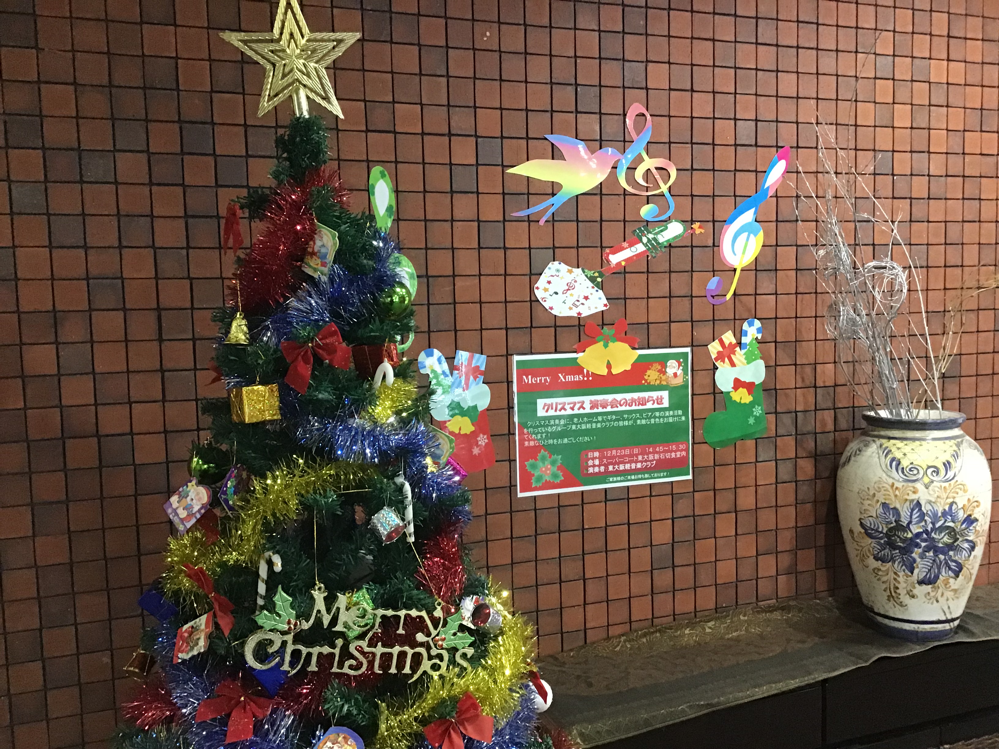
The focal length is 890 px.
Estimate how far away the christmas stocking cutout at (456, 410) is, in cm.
129.4
